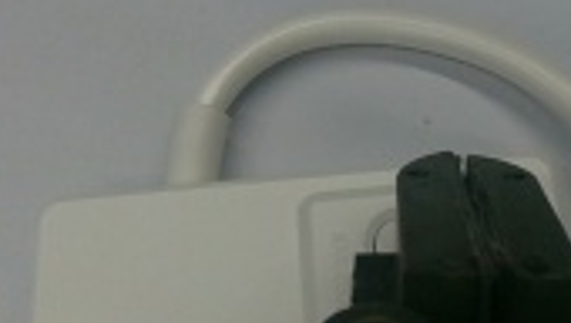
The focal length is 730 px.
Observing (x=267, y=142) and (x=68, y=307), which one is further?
(x=267, y=142)

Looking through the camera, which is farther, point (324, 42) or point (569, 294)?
point (324, 42)

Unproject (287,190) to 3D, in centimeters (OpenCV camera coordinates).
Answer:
(0.1, 0.5, 11.9)

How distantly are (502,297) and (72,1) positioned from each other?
12.5cm

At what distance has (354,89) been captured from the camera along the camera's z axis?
5.93 inches

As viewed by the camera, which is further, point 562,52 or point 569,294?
point 562,52

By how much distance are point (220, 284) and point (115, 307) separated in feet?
0.05

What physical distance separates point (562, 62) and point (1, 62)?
0.387 feet

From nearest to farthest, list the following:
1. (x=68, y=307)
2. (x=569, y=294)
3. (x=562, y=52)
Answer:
(x=569, y=294)
(x=68, y=307)
(x=562, y=52)

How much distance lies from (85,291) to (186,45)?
0.06m

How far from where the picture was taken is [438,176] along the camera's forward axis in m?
0.09

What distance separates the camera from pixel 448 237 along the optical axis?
8.2 cm

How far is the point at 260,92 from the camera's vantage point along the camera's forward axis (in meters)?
0.15

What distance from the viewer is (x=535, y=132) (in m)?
0.14

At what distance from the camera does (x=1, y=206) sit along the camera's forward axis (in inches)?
5.98

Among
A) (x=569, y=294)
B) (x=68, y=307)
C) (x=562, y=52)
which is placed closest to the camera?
(x=569, y=294)

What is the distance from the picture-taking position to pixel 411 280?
0.252ft

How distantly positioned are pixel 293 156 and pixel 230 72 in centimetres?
2.1

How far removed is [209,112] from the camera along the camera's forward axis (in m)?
0.14

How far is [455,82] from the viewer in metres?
0.15

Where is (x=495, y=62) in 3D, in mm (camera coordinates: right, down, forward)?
(42, -20, 141)

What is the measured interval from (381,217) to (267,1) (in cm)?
7.0

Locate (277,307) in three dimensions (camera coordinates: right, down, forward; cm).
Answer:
(-0.1, 2.2, 11.2)
